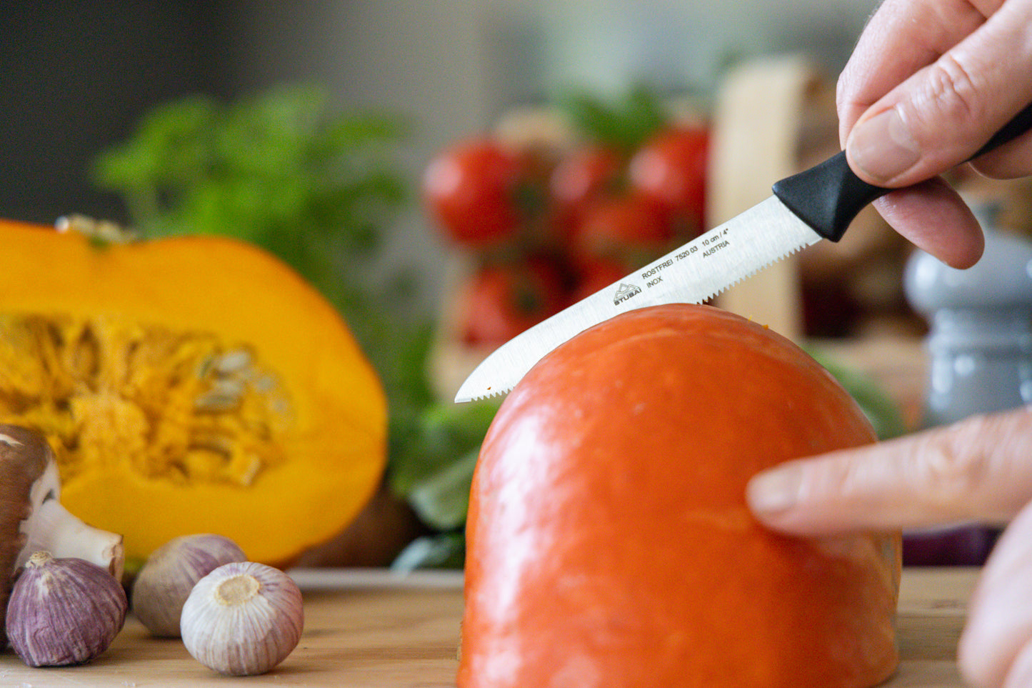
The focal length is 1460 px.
Teleop here, how wide is the garlic bulb near (243, 619) so I can set the jaws (centimeters)?
Approx. 3.0 cm
depth of the garlic bulb near (243, 619)
I need it in centimeters.
Approx. 35.0 cm
Compare the depth of the mushroom stem near (70, 539) and the pumpkin stem near (97, 229). Which is farther?
The pumpkin stem
From the image, estimate how long the pumpkin stem near (97, 229) really is. I need it in centimeters.
Approx. 2.6 cm
How long is the stainless steel blade near (653, 289), as best you can tell (centimeters)?
Approx. 10.5 cm
